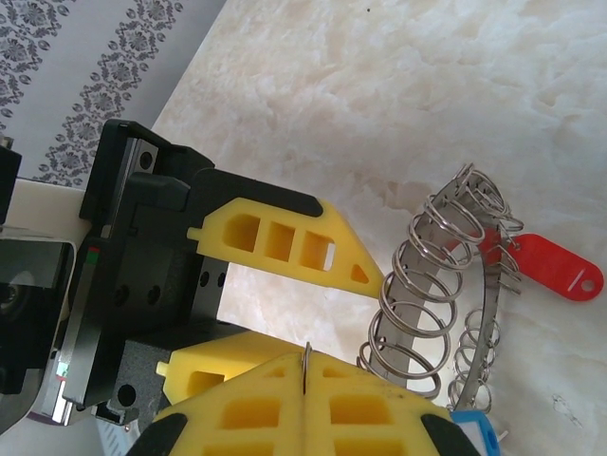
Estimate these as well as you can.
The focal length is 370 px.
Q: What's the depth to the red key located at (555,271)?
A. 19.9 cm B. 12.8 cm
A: A.
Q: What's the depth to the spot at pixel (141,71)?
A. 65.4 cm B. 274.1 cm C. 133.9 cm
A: A.
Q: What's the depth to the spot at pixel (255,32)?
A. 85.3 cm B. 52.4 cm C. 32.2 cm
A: B.
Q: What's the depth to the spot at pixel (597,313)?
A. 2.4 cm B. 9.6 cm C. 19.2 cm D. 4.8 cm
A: C.
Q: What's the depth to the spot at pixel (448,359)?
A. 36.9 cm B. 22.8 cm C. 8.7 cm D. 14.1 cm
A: B.
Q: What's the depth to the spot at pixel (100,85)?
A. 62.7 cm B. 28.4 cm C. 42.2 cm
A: A.
